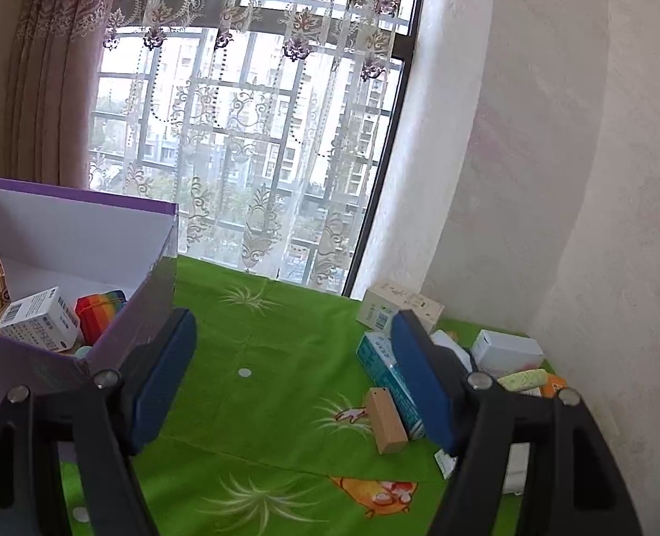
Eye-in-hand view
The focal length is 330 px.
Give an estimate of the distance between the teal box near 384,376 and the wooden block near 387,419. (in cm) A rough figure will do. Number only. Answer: 5
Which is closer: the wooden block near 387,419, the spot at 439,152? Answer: wooden block near 387,419
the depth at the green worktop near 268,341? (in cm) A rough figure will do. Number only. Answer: 35
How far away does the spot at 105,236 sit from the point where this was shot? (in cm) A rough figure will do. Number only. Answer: 31
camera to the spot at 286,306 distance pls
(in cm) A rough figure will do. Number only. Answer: 41
